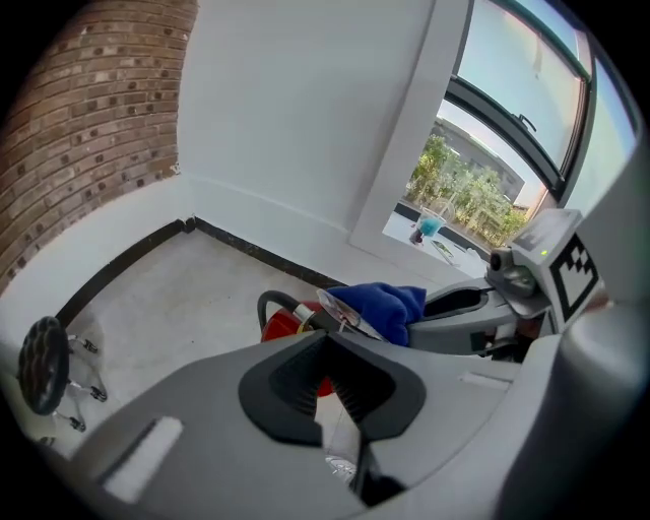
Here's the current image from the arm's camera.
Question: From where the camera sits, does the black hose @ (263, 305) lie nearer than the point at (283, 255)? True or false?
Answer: true

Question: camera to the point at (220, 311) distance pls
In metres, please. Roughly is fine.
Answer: 0.53 metres

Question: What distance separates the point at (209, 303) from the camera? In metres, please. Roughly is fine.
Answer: 0.54 metres

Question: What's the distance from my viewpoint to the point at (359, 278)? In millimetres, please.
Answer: 641 millimetres

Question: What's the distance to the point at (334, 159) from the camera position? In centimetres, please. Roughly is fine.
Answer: 43 centimetres

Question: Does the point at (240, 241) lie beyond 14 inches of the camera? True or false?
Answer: true

